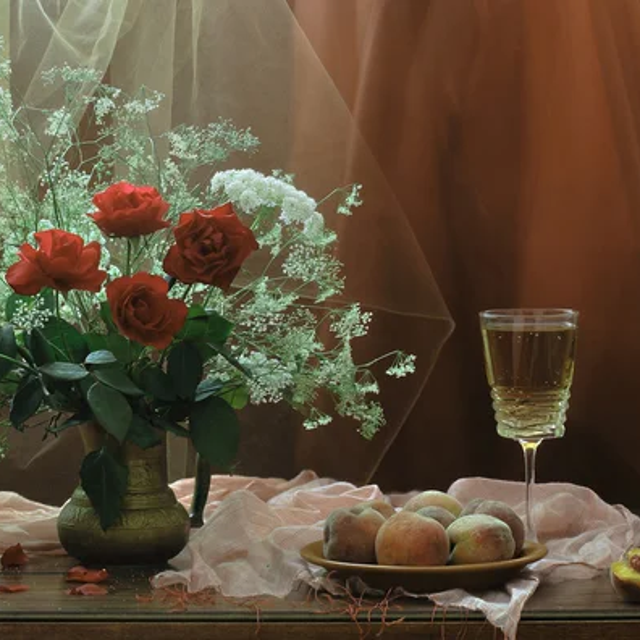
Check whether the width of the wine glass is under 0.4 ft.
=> yes
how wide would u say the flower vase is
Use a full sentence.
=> The width of the flower vase is 0.4 ft.
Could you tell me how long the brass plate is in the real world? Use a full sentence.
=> In the real world, the longest dimension of the brass plate is about 0.7 ft.
